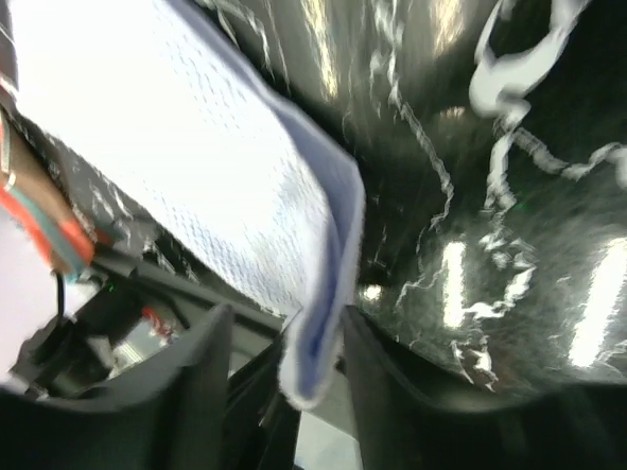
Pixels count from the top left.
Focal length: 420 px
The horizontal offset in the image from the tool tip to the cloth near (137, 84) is 2.6 in to the left.
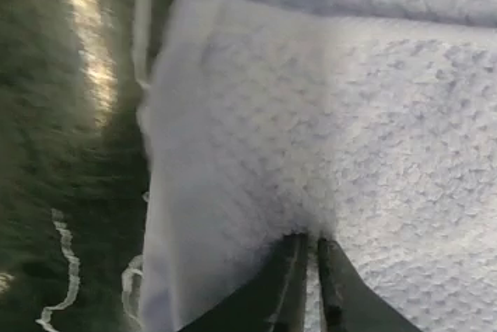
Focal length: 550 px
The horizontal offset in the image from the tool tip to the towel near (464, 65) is 1.4 in to the right.
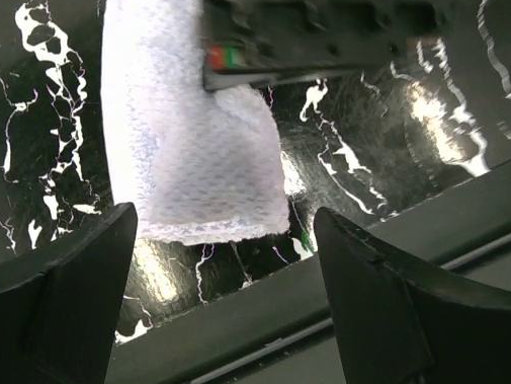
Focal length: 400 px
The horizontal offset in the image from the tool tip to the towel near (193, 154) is 0.5 in to the left.
